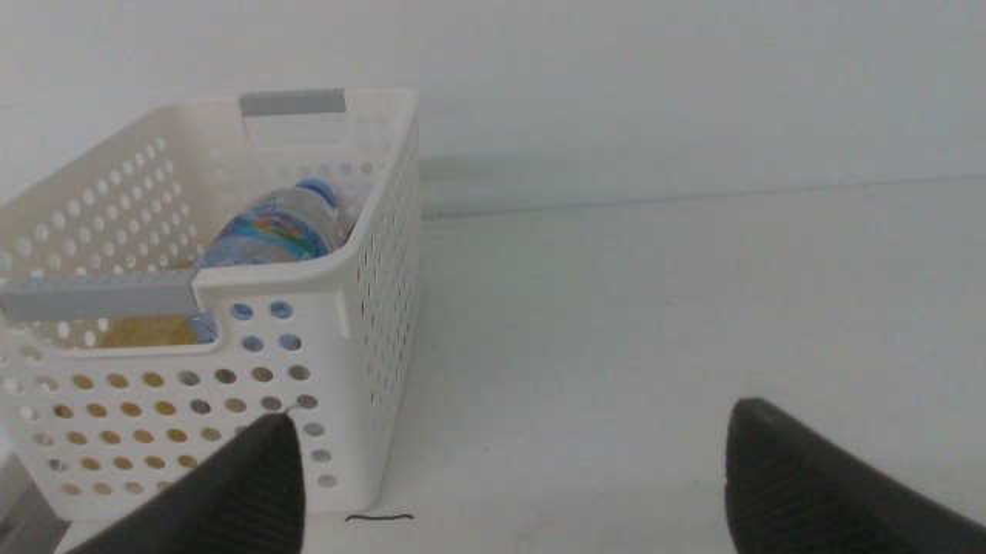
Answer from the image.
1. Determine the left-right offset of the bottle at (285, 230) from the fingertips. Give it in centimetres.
11.3 centimetres left.
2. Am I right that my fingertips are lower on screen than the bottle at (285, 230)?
Yes.
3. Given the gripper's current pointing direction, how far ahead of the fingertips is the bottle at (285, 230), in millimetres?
Roughly 254 millimetres ahead of the tips.
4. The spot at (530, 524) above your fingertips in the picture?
No.
